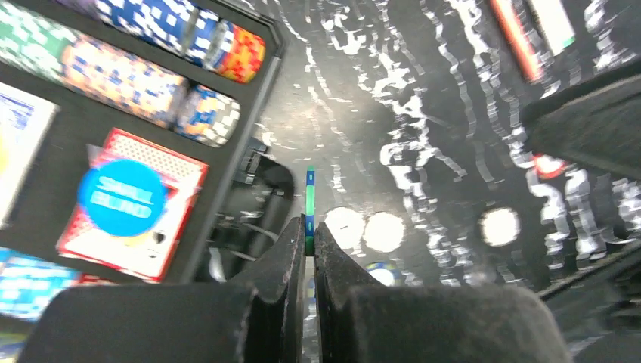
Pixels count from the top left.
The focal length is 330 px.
Between the point at column 90, row 276 and the point at column 405, row 342, the one more in the foreground is the point at column 405, row 342.
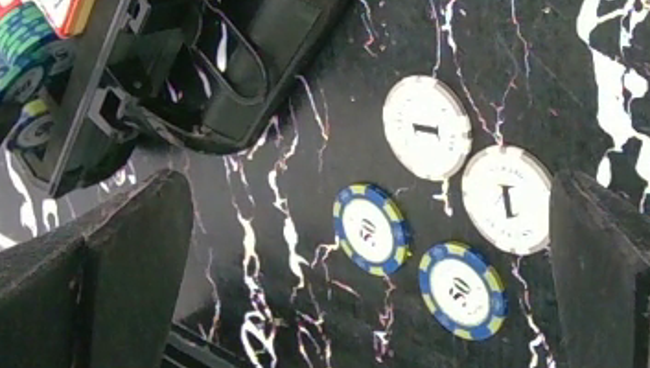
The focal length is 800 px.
Between the point at column 337, row 260 and the point at column 464, row 218, the one more in the foreground is the point at column 464, row 218.
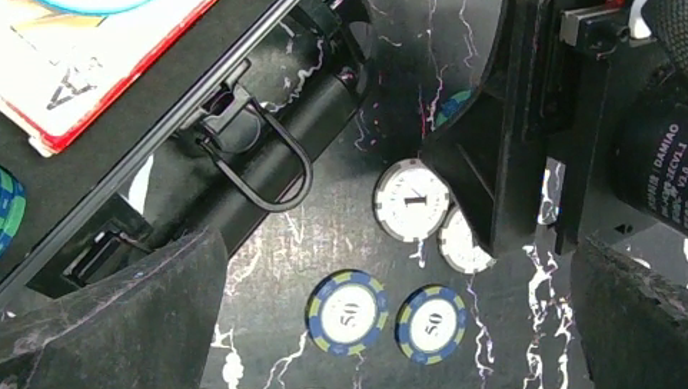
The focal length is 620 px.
Between the point at column 3, row 255 and the point at column 459, row 225, the one more in the foreground is the point at column 3, row 255.
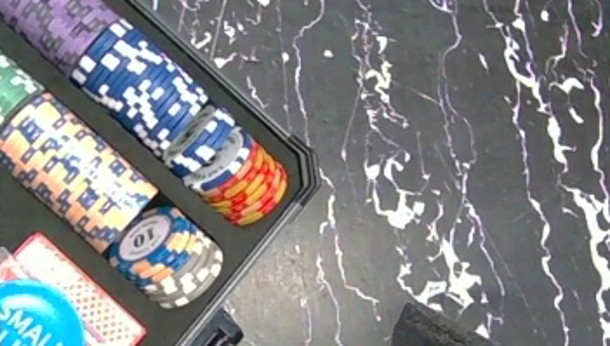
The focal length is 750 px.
Between the point at column 523, row 312 and the point at column 101, row 303, the one more in the foreground is the point at column 101, row 303.
